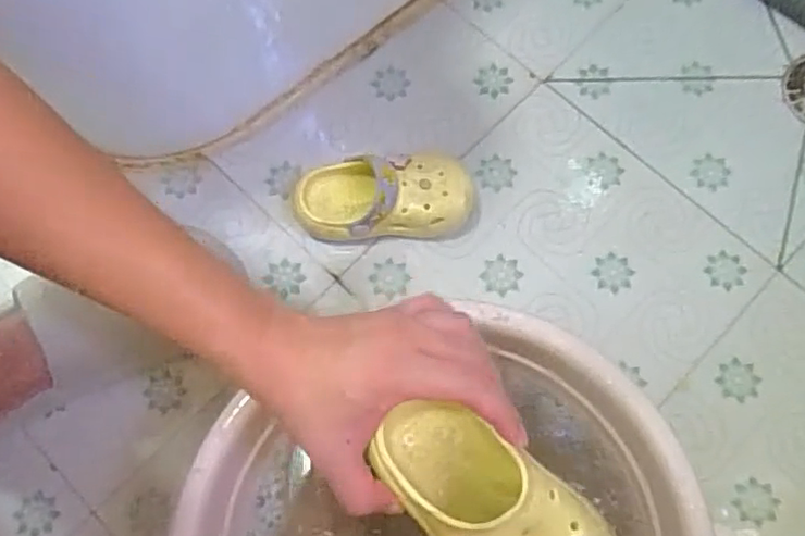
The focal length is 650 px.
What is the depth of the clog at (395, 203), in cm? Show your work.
Endpoints: (291, 204), (476, 194)
Real span ≈ 17.5 cm
Span in the image = sqrt((476 - 291)^2 + (204 - 194)^2) = 185 px
Depth = focal length * real span / span in the image = 650 * 17.5 / 185 = 61.5 cm
